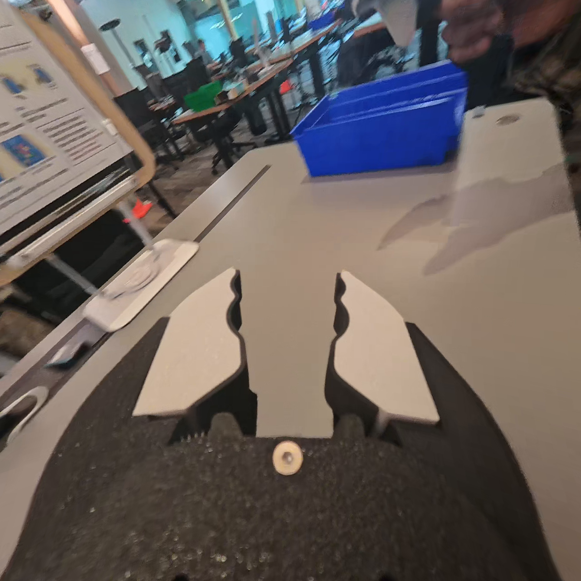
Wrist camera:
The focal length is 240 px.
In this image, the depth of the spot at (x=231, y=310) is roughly 0.10 m.
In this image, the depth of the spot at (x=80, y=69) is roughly 0.37 m.
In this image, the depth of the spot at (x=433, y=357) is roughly 0.08 m.
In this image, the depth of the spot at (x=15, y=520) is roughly 0.26 m.
